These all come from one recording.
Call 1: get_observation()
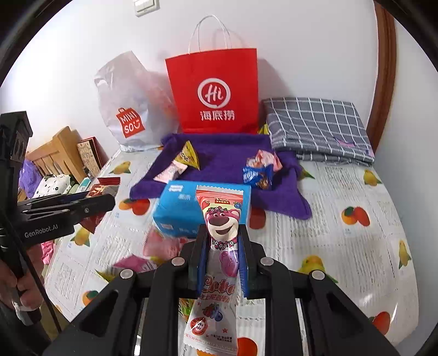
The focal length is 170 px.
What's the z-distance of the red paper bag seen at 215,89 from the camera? around 37.5cm
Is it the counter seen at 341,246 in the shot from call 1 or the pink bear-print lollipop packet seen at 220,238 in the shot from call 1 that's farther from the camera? the counter
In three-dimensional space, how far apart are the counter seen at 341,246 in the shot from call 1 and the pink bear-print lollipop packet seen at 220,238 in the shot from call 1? around 26.3cm
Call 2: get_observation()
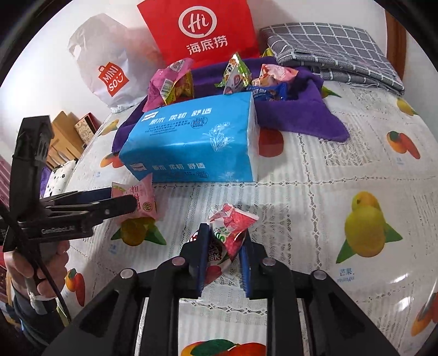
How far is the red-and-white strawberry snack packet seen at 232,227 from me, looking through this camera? around 10.8cm
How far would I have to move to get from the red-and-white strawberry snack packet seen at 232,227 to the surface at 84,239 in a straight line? around 24.3cm
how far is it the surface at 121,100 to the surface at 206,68 around 26.9cm
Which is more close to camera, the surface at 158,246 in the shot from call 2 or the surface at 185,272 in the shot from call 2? the surface at 185,272 in the shot from call 2
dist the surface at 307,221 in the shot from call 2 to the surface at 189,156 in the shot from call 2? around 12.3cm
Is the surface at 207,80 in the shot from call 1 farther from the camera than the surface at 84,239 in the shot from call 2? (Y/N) Y
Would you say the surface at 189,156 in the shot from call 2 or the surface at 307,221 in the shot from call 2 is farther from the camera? the surface at 189,156 in the shot from call 2
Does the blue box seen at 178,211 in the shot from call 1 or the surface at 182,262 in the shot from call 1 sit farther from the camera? the blue box seen at 178,211 in the shot from call 1
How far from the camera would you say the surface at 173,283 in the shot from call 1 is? around 6.3cm
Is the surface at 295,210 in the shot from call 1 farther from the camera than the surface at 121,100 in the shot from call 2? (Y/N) N
